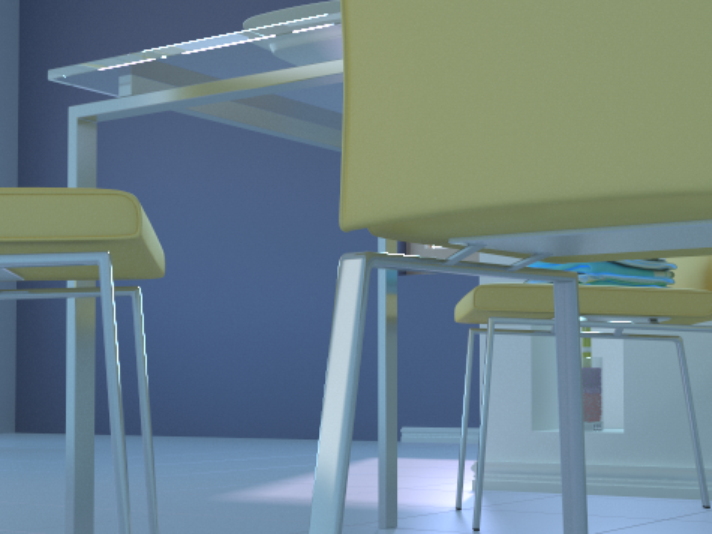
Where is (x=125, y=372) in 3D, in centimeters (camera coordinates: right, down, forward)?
(-115, 53, 669)

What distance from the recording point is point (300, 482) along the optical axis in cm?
314

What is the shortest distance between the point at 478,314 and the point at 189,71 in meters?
0.77

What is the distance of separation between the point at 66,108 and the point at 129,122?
48 centimetres

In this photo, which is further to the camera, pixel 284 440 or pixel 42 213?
pixel 284 440

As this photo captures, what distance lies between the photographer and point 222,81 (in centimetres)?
147

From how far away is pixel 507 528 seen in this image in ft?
6.71

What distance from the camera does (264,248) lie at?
6.20 m

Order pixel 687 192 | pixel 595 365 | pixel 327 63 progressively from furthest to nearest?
pixel 595 365 → pixel 327 63 → pixel 687 192

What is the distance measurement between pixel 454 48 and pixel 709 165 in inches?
7.9

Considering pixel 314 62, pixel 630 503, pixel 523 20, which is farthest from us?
pixel 630 503

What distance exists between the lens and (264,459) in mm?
4200

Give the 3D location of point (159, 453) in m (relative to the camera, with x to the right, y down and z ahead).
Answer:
(-0.68, 0.65, 4.65)

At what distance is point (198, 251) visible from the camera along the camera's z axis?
6.44 meters

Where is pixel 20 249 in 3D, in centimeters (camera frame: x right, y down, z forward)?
(-29, -1, 116)

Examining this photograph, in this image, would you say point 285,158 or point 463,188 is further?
point 285,158

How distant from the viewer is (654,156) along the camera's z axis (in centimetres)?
81

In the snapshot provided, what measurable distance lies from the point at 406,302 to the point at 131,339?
65.7 inches

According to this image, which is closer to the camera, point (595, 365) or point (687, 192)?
point (687, 192)

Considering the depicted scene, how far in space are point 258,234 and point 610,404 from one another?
3342mm

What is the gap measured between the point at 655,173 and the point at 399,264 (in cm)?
24

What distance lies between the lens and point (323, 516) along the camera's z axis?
0.91m

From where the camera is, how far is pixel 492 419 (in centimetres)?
287
